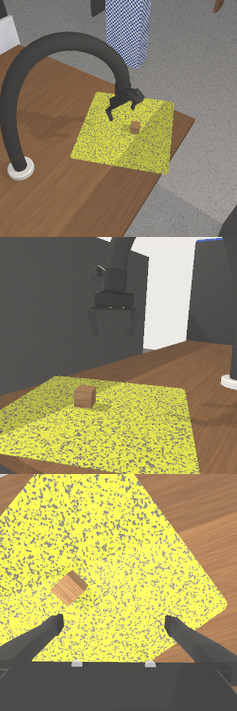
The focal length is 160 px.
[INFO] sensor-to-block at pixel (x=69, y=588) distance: 23.9 centimetres.
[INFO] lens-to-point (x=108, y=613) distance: 29.4 centimetres.
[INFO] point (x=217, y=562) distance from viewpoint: 26.8 centimetres.
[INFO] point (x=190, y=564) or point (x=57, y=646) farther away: Point (x=57, y=646).
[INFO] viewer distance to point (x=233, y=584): 28.0 centimetres.
